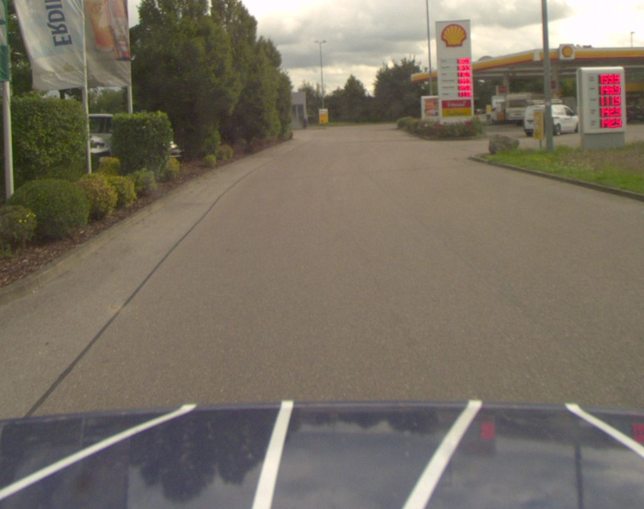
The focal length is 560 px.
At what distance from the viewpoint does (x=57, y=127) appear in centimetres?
810

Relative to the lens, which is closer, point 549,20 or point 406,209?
point 406,209

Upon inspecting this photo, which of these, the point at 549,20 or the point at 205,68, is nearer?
the point at 205,68

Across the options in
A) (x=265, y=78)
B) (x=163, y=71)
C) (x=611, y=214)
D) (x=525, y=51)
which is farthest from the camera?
(x=525, y=51)

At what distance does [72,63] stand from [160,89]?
17.9 feet

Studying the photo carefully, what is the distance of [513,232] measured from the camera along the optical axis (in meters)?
7.89

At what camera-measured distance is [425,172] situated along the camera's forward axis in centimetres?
1509

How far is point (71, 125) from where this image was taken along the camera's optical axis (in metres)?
8.32

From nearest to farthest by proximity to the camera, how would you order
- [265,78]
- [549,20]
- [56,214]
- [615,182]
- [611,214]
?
[56,214] → [611,214] → [615,182] → [549,20] → [265,78]

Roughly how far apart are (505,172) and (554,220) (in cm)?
644

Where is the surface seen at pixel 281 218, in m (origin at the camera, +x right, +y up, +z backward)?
(-0.70, 0.60, -9.17)

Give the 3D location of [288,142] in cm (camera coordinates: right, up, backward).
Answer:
(-197, 618, -3042)

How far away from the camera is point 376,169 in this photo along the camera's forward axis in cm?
1611

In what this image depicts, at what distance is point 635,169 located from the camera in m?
11.9

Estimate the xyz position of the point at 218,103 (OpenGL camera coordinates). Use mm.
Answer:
(-3065, 4334, -15554)

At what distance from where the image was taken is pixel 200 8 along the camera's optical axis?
1501 centimetres

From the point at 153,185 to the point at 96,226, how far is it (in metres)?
2.50

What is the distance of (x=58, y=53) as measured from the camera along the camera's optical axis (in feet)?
30.0

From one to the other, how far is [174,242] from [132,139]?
403cm

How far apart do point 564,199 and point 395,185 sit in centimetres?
355

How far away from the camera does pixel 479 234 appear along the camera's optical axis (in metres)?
7.78

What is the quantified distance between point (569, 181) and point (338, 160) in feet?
30.0

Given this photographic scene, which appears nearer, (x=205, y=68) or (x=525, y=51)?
(x=205, y=68)
